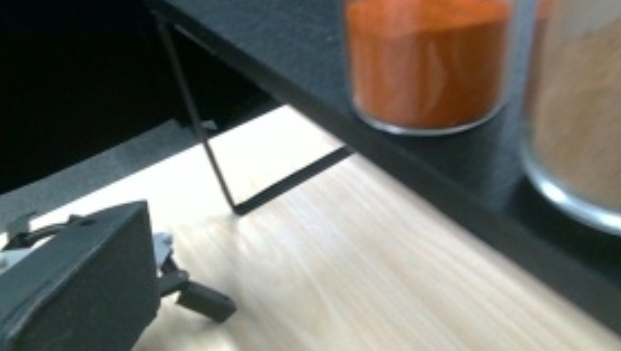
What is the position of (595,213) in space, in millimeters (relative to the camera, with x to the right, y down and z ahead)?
(77, 10, 125)

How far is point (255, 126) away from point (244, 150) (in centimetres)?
4.3

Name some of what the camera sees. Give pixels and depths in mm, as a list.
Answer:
- orange powder jar (425, 41): 147 mm

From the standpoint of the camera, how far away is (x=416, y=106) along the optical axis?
15.9 centimetres

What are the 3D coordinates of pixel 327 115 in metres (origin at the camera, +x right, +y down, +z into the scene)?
(0.007, -0.022, 0.180)

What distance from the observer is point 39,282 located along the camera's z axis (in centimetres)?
6.7

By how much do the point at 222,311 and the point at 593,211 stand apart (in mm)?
261

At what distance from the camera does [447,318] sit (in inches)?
12.59

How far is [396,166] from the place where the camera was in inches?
6.43

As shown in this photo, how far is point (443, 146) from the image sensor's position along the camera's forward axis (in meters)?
0.16

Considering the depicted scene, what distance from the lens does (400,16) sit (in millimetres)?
146

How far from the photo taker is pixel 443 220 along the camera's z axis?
39.0 centimetres

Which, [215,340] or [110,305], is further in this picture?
[215,340]

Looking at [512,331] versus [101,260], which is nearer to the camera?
[101,260]

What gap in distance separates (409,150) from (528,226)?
46mm

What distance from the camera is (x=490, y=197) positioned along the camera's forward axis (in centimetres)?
13.8

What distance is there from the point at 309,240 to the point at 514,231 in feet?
0.89

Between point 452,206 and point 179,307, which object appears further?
point 179,307
